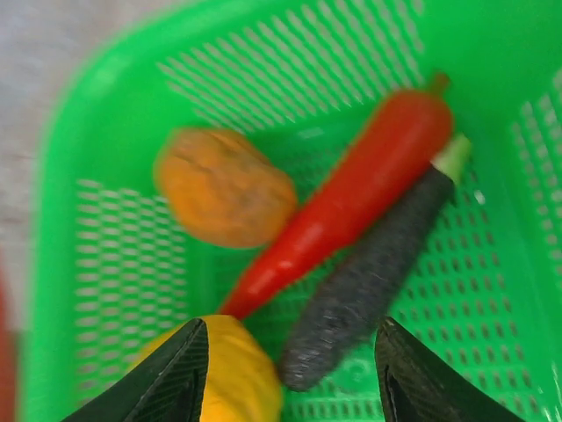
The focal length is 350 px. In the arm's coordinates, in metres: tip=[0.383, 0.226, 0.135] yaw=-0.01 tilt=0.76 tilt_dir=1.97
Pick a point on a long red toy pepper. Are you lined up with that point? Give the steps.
Long red toy pepper: at (408, 129)
Where the gripper would land if it went straight down: (348, 317)
Offset right in the picture: about 0.035 m
Offset up in the picture: about 0.090 m
Picture right, in the arm's axes = (cos(yaw), sin(yaw)) = (cos(-0.01), sin(-0.01)) = (1.000, -0.010)
Picture up, in the arm's axes = (-sin(yaw), cos(yaw)) = (0.010, 1.000)
Move = offset right * picture right + offset up * picture up = 0.035 * (1.000, -0.010) + 0.090 * (0.010, 1.000) = (0.036, 0.090) m
New position = tip + move = (0.383, 0.226) + (0.036, 0.090) = (0.419, 0.316) m
Length of the move = sqrt(0.036^2 + 0.090^2) = 0.097 m
Lined up (within 0.02 m)? 0.097 >= 0.02, so no
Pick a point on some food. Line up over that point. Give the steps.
Food: at (231, 200)
Where the gripper would land if it went straight down: (348, 317)
Offset right in the picture: about -0.054 m
Offset up in the picture: about 0.058 m
Picture right, in the arm's axes = (cos(yaw), sin(yaw)) = (cos(-0.01), sin(-0.01)) = (1.000, -0.010)
Picture up, in the arm's axes = (-sin(yaw), cos(yaw)) = (0.010, 1.000)
Move = offset right * picture right + offset up * picture up = -0.054 * (1.000, -0.010) + 0.058 * (0.010, 1.000) = (-0.053, 0.059) m
New position = tip + move = (0.383, 0.226) + (-0.053, 0.059) = (0.330, 0.285) m
Length of the move = sqrt((-0.053)^2 + 0.059^2) = 0.079 m
Lined up already (within 0.02 m)? 0.079 >= 0.02, so no
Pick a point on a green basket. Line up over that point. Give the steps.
Green basket: at (291, 74)
Where the gripper would land if it went straight down: (348, 317)
Offset right in the picture: about -0.022 m
Offset up in the picture: about 0.129 m
Picture right, in the arm's axes = (cos(yaw), sin(yaw)) = (cos(-0.01), sin(-0.01)) = (1.000, -0.010)
Picture up, in the arm's axes = (-sin(yaw), cos(yaw)) = (0.010, 1.000)
Move = offset right * picture right + offset up * picture up = -0.022 * (1.000, -0.010) + 0.129 * (0.010, 1.000) = (-0.021, 0.129) m
New position = tip + move = (0.383, 0.226) + (-0.021, 0.129) = (0.362, 0.355) m
Length of the move = sqrt((-0.021)^2 + 0.129^2) = 0.131 m
Lined up already (within 0.02 m)? 0.131 >= 0.02, so no
